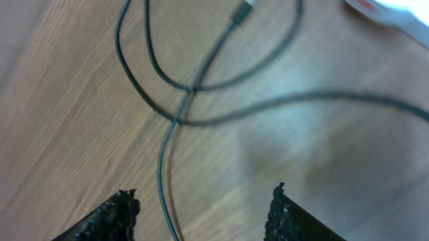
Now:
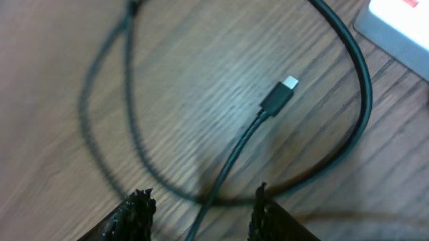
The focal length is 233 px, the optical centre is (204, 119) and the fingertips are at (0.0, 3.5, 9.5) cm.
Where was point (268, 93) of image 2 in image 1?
[235, 10]
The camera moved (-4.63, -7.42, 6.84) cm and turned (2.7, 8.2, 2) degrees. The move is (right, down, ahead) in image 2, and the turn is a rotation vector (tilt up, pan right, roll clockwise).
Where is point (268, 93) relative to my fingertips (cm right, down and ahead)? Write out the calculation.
In image 1: (235, 10)
Lens distortion: small
Corrected for the turn = (235, 10) rotated by (-2.7, -8.2, -2) degrees = (198, 23)
Shift in x = 198 - 268 = -70 px
Pixels from centre = 198 - 204 = -6 px
Depth = (focal length * move right - pixels from centre * move ahead) / shift = (233 * (-4.63) - (-6) * 6.84) / (-70) = (-1078.79 - (-41.04)) / (-70) = -1037.75 / (-70) = 14.8 cm
Right of the camera = (x - centre x) * depth / focal length = (268 - 204) * 14.8 / 233 = 4.1 cm
Down from the camera = (y - centre y) * depth / focal length = (93 - 119) * 14.8 / 233 = -1.7 cm
From the fingertips = (right, down, depth) - fingertips = (4.1, -1.7, 14.8) - (0.0, 3.5, 9.5) = (4.1, -5.2, 5.3) cm
Would closing now pinch that exact spot? no
